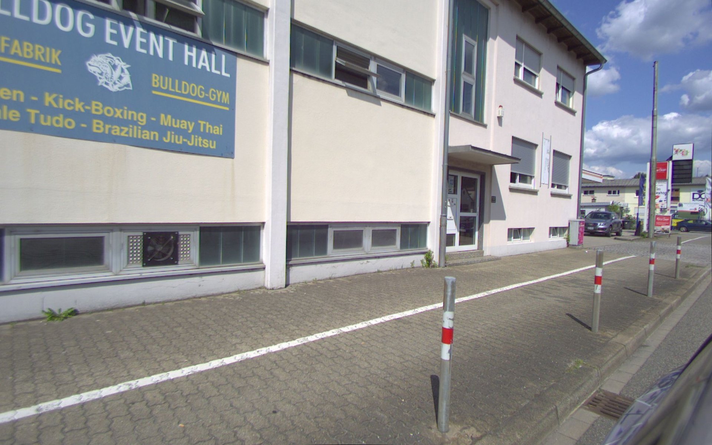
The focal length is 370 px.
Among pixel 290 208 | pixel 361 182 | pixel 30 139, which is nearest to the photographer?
pixel 30 139

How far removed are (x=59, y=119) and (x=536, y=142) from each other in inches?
498

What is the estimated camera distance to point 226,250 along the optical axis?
213 inches

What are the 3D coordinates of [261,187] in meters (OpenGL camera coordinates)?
(-1.41, 0.47, -5.77)

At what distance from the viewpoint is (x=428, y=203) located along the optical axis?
28.0 feet

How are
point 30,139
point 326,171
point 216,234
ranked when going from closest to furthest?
point 30,139 < point 216,234 < point 326,171

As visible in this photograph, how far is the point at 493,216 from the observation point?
1059 cm

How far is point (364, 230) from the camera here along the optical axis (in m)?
7.31

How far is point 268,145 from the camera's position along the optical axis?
5.76 metres

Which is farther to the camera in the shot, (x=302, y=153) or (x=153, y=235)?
(x=302, y=153)

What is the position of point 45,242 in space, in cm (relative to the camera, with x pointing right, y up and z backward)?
(-339, -26, -408)

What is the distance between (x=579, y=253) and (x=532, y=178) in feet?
9.28

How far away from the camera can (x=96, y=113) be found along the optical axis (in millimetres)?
4303

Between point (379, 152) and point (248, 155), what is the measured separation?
285cm

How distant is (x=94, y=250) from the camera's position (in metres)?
4.37

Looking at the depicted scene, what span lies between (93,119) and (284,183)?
2.56 meters

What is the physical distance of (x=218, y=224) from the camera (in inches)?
213

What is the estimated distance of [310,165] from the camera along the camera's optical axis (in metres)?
6.35

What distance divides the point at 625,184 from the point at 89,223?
86.9 meters

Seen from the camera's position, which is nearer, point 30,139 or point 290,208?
point 30,139

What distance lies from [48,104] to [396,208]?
5815mm

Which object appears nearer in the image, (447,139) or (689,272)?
(447,139)

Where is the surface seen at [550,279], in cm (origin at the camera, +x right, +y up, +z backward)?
(412, -121, -762)
